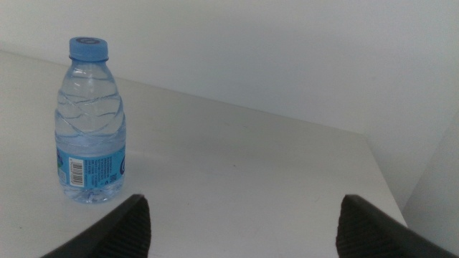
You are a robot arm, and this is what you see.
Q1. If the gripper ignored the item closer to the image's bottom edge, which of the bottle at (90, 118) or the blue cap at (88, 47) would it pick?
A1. the blue cap

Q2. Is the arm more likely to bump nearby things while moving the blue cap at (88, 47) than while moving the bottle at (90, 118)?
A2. no

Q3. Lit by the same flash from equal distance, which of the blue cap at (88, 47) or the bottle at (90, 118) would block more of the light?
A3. the bottle

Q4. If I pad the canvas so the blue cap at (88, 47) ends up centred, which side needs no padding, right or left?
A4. right

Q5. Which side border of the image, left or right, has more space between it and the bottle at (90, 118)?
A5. right

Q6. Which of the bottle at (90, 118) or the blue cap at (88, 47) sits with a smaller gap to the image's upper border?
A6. the blue cap

